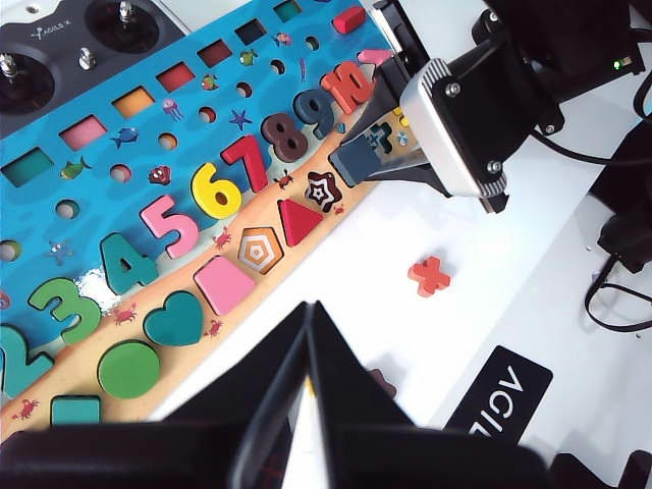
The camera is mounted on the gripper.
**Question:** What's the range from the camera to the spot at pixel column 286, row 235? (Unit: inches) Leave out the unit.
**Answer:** 13.8

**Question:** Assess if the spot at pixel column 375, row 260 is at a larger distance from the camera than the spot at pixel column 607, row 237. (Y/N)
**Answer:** N.

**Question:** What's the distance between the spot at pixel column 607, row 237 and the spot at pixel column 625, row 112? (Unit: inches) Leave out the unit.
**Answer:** 6.8

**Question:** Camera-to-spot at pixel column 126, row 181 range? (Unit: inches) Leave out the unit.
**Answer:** 12.0

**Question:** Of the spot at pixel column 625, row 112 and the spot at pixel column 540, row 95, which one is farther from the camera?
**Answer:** spot at pixel column 625, row 112

